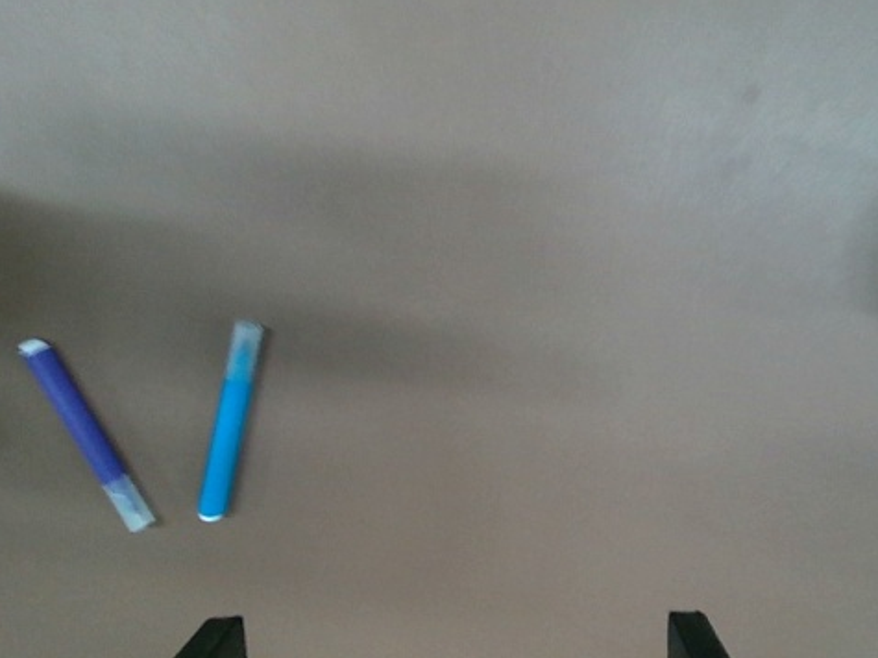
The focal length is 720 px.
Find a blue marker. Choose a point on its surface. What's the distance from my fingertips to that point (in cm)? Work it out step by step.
Where the fingertips would meet: pixel (458, 625), depth ≈ 16.4 cm
Blue marker: pixel (43, 361), depth ≈ 42.7 cm
Ahead = object depth - fingertip depth = 42.7 - 16.4 = 26.3 cm
Right of the fingertips ≈ -26.7 cm
Down from the fingertips ≈ -6.2 cm
Straight-line distance = √(ahead² + right² + down²) = √(26.3² + (-26.7)² + (-6.2)²) = 38.0 cm
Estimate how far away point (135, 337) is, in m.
0.429
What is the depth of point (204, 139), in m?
0.393
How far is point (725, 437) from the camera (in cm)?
41.8
